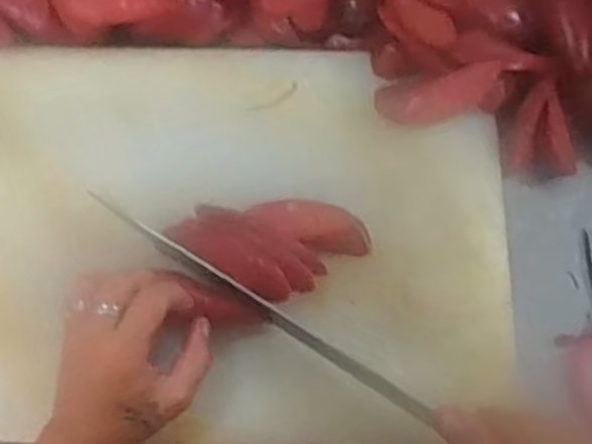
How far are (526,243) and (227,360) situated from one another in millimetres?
243

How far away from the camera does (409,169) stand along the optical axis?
1.774 ft

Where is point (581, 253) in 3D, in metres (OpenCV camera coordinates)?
(0.210, 0.025, 0.585)

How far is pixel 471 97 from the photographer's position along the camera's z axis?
55.8cm

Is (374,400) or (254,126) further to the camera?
(254,126)

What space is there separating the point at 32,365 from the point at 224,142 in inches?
8.51

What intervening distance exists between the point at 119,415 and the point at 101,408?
13 millimetres

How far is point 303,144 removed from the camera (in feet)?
1.79

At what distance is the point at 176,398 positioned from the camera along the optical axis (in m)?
0.43

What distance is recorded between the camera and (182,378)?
43.3 centimetres

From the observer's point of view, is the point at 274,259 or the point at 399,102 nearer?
the point at 274,259

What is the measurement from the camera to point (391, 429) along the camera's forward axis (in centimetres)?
49.3

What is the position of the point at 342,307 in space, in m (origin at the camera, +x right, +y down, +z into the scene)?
(0.031, 0.062, 0.524)

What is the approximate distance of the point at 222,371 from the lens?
48.5 centimetres

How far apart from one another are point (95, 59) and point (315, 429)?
0.32 m

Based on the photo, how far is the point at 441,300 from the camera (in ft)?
1.74

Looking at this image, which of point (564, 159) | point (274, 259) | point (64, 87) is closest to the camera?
point (274, 259)

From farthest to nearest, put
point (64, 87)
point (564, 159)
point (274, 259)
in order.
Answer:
point (564, 159) → point (64, 87) → point (274, 259)

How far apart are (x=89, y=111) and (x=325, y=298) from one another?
0.22 metres

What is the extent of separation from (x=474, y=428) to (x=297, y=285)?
0.14 meters

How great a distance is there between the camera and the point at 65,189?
1.686 feet

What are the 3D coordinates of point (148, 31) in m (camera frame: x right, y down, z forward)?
(-0.116, -0.147, 0.556)
